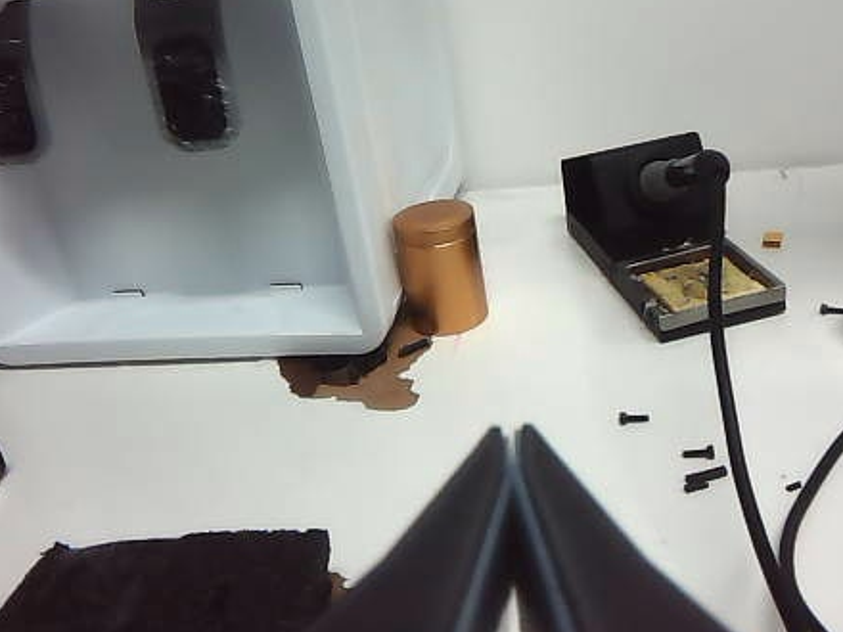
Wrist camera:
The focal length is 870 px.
### How long is the copper-coloured cylinder at (435, 232) from one end to the other (cm)? Roughly is fine. Leave out the unit.
7

### How far off is the copper-coloured cylinder at (435, 232) from whoever took this picture (cm)? Roughly is fine. Leave out the unit.
46

### In the real world, how wide is the copper-coloured cylinder at (435, 232) (cm)? Roughly is fine. Leave out the unit.
4

